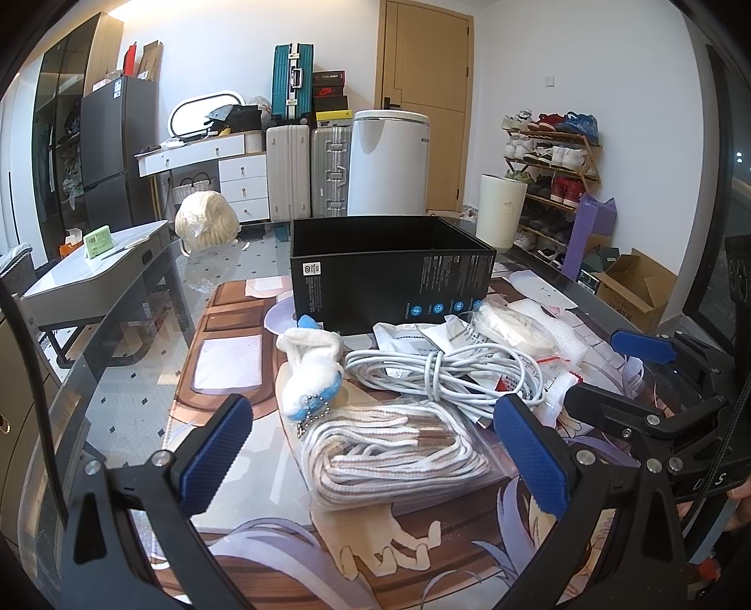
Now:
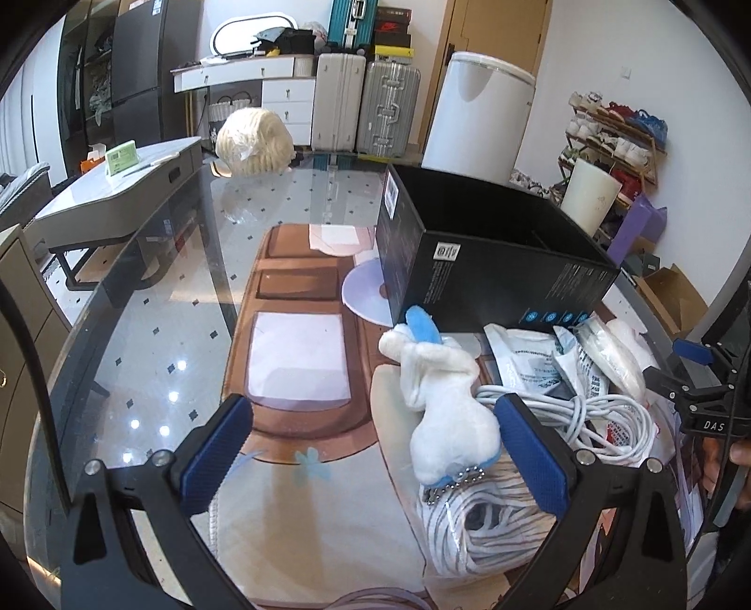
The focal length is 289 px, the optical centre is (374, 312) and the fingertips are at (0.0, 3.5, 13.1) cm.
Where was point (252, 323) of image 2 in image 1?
[200, 347]
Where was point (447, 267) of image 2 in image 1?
[316, 280]
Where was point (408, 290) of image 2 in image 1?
[297, 305]
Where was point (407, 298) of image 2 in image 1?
[298, 311]
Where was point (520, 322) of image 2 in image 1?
[407, 317]
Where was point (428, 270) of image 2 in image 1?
[304, 285]
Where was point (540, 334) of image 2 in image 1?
[431, 324]
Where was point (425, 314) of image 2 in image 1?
[311, 319]
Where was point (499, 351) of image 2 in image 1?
[380, 339]
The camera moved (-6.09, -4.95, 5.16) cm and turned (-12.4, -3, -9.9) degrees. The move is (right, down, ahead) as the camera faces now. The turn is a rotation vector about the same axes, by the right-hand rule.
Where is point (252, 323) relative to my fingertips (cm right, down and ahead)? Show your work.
In image 1: (200, 347)
Lens distortion: large, but it mostly cancels out here
Without the rotation = (200, 347) rotated by (12.4, 3, 9.9) degrees = (221, 256)
Shift in y = 256 − 323 = -67 px
Pixels from centre = 256 − 312 = -56 px
Depth = (focal length × move down − pixels from centre × move ahead) / shift = (289 × (-4.95) − (-56) × 5.16) / (-67) = (-1430.55 − (-288.96)) / (-67) = -1141.59 / (-67) = 17.0 cm
Right of the camera ≈ -7.7 cm
Down from the camera ≈ 0.7 cm
From the fingertips = (right, down, depth) − fingertips = (-7.7, 0.7, 17.0) − (0.0, 3.5, 13.1) = (-7.7, -2.8, 3.9) cm
Would closing now pinch that exact spot? no
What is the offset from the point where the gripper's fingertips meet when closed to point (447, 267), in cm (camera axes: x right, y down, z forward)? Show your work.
In image 1: (316, 280)
Lens distortion: small
Without the rotation = (316, 280) rotated by (12.4, 3, 9.9) degrees = (341, 206)
Shift in x = 341 − 447 = -106 px
Pixels from centre = 341 − 374 = -33 px
Depth = (focal length × move right − pixels from centre × move ahead) / shift = (289 × (-6.09) − (-33) × 5.16) / (-106) = (-1760.01 − (-170.28)) / (-106) = -1589.73 / (-106) = 15.0 cm
Right of the camera = (x − centre x) × depth / focal length = (447 − 374) × 15.0 / 289 = 3.8 cm
Down from the camera = (y − centre y) × depth / focal length = (267 − 312) × 15.0 / 289 = -2.3 cm
From the fingertips = (right, down, depth) − fingertips = (3.8, -2.3, 15.0) − (0.0, 3.5, 13.1) = (3.8, -5.8, 1.9) cm
Would closing now pinch that exact spot? no
